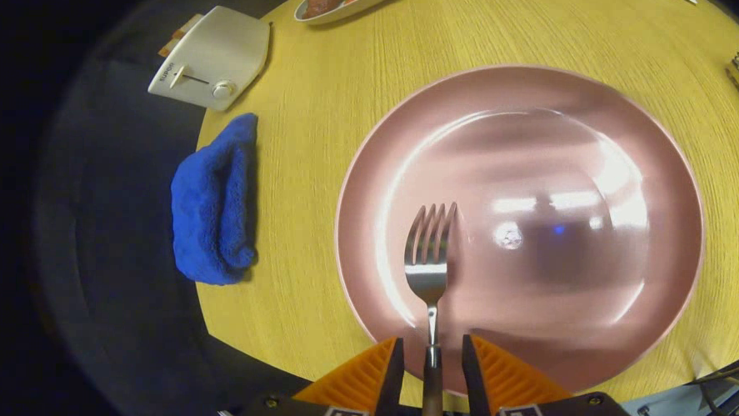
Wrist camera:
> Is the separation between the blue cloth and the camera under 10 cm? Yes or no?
no
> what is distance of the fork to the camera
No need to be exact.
approx. 14 cm
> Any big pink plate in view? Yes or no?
yes
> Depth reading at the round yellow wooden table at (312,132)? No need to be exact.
approx. 23 cm
